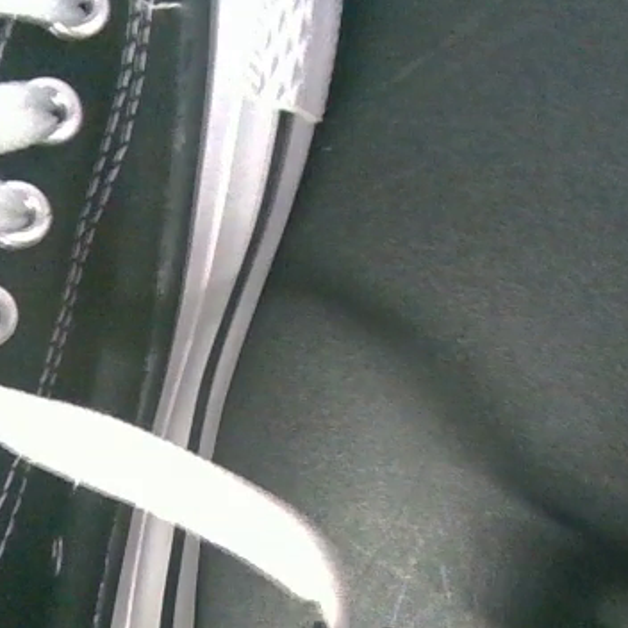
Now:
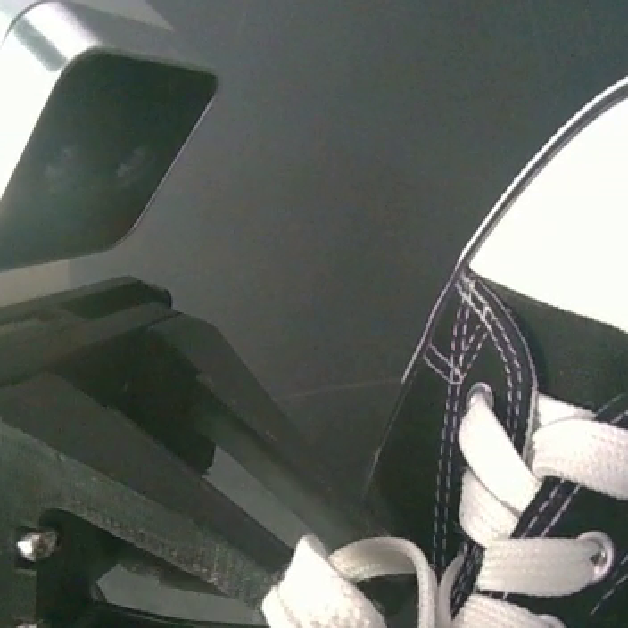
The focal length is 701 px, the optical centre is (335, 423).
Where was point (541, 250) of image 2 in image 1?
out of view
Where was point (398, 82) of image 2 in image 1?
out of view
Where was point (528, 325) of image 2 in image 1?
out of view
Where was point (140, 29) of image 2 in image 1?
out of view
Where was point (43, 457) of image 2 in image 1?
out of view
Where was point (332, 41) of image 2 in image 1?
out of view
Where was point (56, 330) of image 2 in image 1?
out of view
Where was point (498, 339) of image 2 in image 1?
out of view
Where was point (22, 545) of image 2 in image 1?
out of view
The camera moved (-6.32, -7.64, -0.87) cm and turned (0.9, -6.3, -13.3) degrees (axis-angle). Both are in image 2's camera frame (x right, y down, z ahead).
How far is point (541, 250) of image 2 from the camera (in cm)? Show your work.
Match in image 1: out of view, so can't triangulate
Depth ≈ 13.7 cm
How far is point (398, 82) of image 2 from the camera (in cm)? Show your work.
Match in image 1: out of view, so can't triangulate
Depth ≈ 22.1 cm
